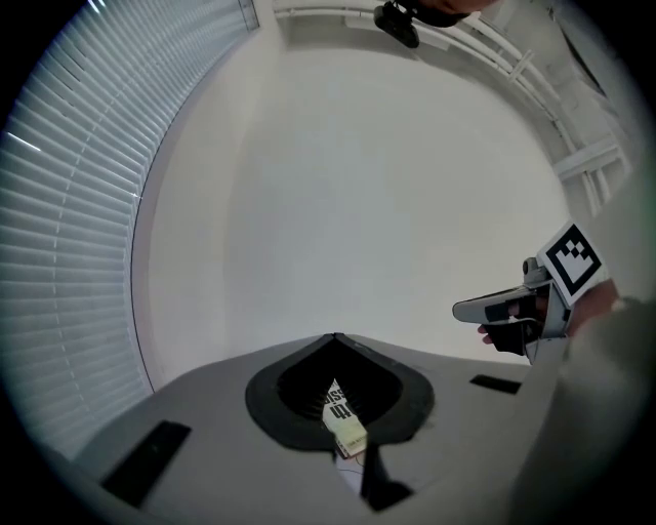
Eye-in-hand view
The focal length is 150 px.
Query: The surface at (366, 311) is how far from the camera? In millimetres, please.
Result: 449
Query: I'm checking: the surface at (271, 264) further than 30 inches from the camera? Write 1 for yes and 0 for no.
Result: 0
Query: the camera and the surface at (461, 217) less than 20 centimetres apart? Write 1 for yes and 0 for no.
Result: 0
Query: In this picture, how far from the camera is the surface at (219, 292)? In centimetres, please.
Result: 42.2
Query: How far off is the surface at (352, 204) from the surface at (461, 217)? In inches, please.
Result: 16.6
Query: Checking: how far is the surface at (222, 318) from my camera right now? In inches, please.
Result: 16.7
